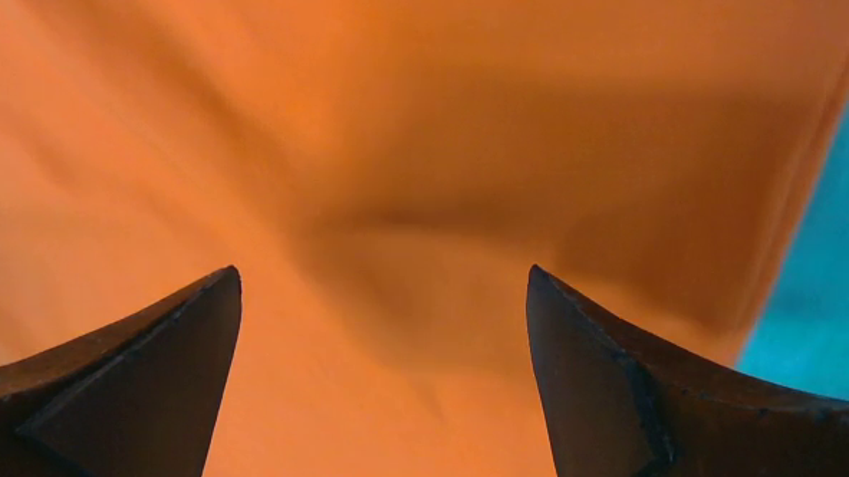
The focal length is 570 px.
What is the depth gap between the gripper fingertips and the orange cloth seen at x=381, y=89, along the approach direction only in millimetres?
41 mm

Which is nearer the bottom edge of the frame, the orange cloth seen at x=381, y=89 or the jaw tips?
the jaw tips

